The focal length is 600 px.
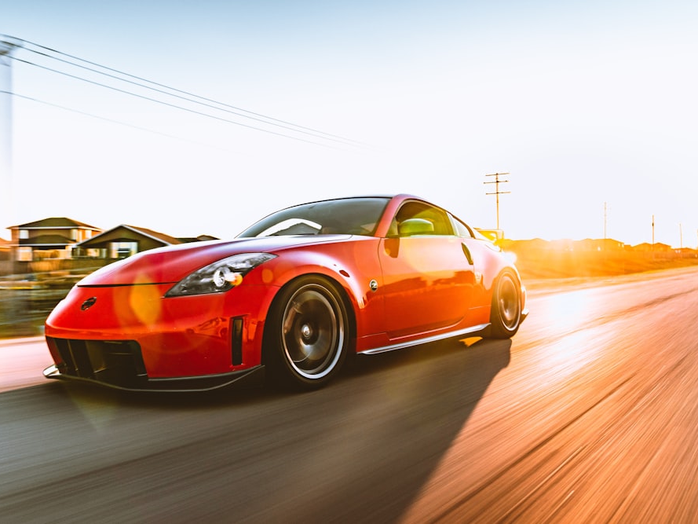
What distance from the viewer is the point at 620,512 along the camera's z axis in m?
2.02

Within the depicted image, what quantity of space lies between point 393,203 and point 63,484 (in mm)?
3381

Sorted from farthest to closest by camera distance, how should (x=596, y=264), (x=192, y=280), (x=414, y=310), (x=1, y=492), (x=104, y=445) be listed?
1. (x=596, y=264)
2. (x=414, y=310)
3. (x=192, y=280)
4. (x=104, y=445)
5. (x=1, y=492)

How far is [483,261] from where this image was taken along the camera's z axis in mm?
5738

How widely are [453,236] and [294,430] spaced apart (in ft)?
10.0

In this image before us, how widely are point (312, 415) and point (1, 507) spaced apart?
5.16ft

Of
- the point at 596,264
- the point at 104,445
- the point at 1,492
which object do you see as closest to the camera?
the point at 1,492

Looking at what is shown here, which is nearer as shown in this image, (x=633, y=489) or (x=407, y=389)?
(x=633, y=489)

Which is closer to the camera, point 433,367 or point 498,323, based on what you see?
point 433,367

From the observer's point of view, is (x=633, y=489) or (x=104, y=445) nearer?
(x=633, y=489)

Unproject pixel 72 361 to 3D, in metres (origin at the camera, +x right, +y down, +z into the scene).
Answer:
(-1.62, 0.58, 3.49)

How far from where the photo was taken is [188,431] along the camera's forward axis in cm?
294

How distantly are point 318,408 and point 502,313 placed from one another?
3.16 meters

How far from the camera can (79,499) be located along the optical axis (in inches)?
82.0

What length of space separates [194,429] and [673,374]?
11.4ft

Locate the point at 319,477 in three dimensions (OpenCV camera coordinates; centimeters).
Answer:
(-11, 84, 233)

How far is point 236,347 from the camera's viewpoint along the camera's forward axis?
3.36 metres

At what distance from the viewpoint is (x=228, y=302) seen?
337 cm

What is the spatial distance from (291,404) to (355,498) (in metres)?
1.41

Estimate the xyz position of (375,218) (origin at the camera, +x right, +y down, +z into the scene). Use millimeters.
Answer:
(215, -353, 4777)

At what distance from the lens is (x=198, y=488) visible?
2.19 metres

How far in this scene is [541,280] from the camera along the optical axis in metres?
26.1

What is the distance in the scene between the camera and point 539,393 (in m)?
3.79
